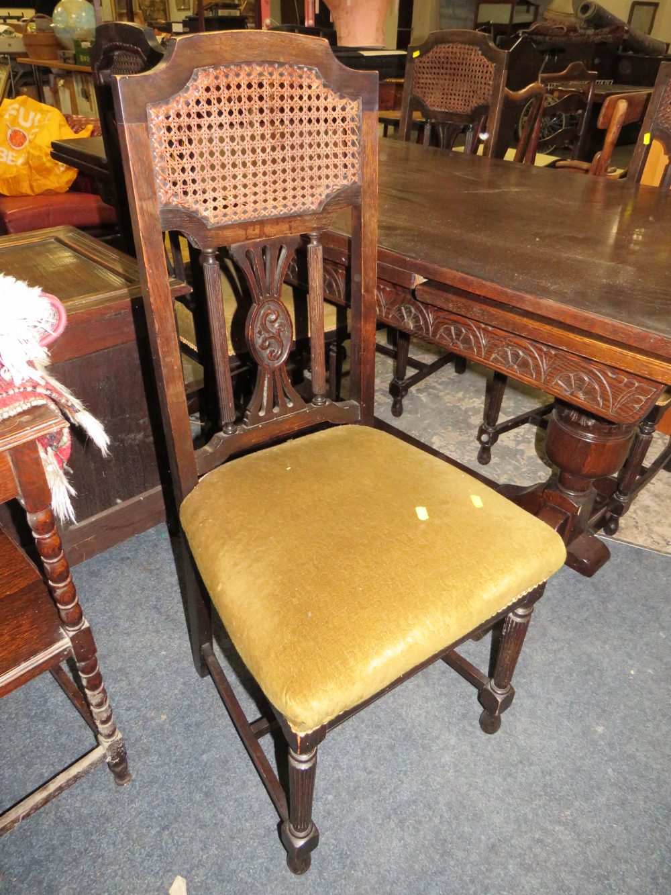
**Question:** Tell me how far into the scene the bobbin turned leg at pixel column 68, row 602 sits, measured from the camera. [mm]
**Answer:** 1032

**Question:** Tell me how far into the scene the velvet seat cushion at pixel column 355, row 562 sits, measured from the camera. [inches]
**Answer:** 40

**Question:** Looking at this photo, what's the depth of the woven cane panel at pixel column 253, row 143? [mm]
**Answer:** 1066

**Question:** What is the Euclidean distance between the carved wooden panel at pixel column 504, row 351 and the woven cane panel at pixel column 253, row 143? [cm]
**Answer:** 53

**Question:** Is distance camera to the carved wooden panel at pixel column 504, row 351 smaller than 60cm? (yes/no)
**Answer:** No.

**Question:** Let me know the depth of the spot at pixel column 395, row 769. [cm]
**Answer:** 130

